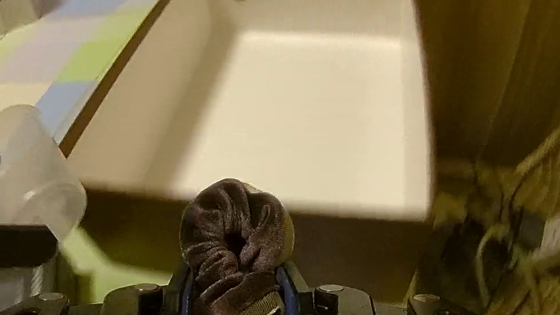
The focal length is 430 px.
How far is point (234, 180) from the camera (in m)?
0.14
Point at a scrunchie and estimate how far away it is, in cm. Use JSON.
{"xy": [235, 234], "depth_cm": 13.7}
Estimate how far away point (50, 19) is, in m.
0.69
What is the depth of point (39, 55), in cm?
61.8
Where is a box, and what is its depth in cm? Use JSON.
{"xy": [295, 90], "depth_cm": 46.4}
